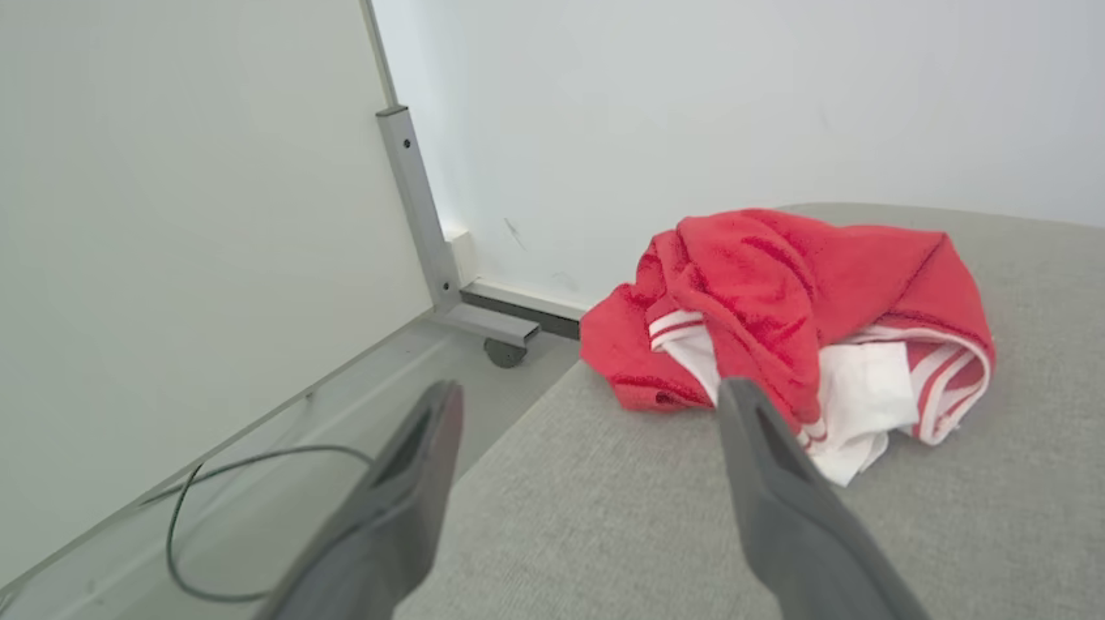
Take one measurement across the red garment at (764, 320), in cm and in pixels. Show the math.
Real span: about 19.4 cm
Edge pixels: (605, 299), (993, 350)
Span in pixels = sqrt((993 - 605)^2 + (350 - 299)^2) = 391 px
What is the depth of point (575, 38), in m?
0.735
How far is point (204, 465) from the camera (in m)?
0.795
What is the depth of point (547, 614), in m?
0.249
